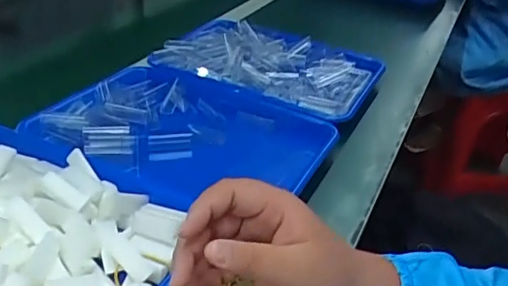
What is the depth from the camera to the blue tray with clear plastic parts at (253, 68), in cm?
80.6
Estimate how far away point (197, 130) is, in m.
0.606
